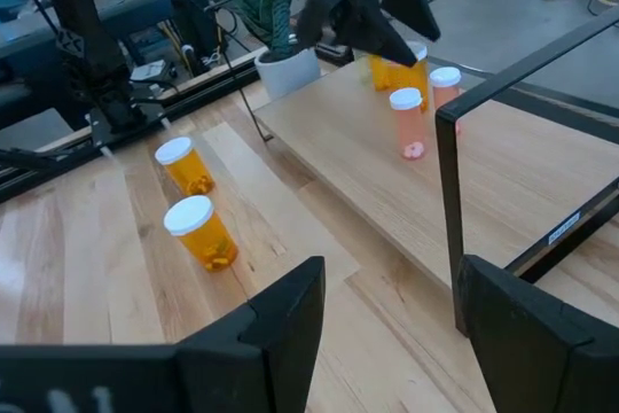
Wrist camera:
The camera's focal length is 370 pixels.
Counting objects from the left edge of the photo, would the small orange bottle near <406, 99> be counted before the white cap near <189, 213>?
no
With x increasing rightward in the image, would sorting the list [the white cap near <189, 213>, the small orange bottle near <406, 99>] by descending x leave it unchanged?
no
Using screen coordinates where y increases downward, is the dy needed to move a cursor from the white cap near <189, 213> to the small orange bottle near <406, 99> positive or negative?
negative
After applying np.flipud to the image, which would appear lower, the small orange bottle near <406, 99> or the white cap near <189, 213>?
the small orange bottle
